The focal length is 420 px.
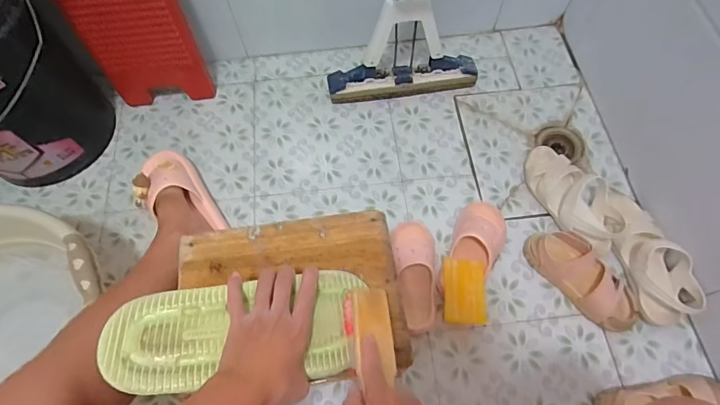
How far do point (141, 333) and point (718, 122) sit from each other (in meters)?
0.867

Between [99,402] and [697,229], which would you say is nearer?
[99,402]

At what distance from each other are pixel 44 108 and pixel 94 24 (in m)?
0.178

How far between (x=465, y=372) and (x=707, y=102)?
603mm

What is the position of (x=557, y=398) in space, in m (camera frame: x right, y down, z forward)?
(0.327, 0.324, 0.697)

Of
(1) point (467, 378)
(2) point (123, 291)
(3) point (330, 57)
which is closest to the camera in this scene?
(2) point (123, 291)

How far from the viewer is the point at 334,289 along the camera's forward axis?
18.83 inches

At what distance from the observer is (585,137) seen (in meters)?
0.940

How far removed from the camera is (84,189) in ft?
2.866

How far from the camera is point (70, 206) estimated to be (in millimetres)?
863

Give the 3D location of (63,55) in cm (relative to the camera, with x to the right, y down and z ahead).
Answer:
(-55.2, -27.4, 78.5)

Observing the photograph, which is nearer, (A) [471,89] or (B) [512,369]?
(B) [512,369]

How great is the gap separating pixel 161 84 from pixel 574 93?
3.094ft

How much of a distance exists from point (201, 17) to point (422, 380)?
865 mm

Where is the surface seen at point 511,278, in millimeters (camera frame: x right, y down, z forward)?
(282, 141, 786)

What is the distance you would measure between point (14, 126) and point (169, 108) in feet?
0.987

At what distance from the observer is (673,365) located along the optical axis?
720 millimetres

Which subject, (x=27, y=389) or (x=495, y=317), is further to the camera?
(x=495, y=317)

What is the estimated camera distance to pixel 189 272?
0.525 m

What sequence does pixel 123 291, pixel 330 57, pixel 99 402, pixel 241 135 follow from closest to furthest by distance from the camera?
pixel 99 402 → pixel 123 291 → pixel 241 135 → pixel 330 57

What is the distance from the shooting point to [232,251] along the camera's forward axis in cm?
54.0

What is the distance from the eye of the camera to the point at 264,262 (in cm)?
53.8

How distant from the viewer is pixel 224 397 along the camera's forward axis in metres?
0.327
